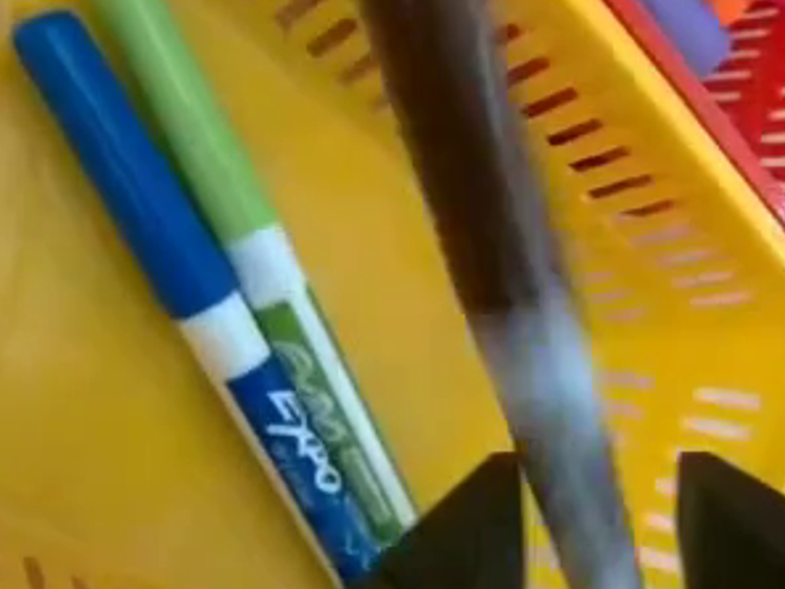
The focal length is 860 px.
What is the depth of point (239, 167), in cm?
13.9
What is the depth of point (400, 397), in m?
0.176
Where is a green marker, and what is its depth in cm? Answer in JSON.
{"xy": [218, 167], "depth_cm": 13.6}
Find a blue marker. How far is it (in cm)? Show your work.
Position in the image: (141, 191)
Opposite edges: (170, 312), (234, 275)
Size in pixels = sqrt((234 - 170)^2 + (312 - 275)^2) = 74 px
True size: about 1.1 cm
Distance from the camera = focal length * true size / size in pixels = 860 * 1.1 / 74 = 12.8 cm
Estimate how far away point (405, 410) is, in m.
0.177
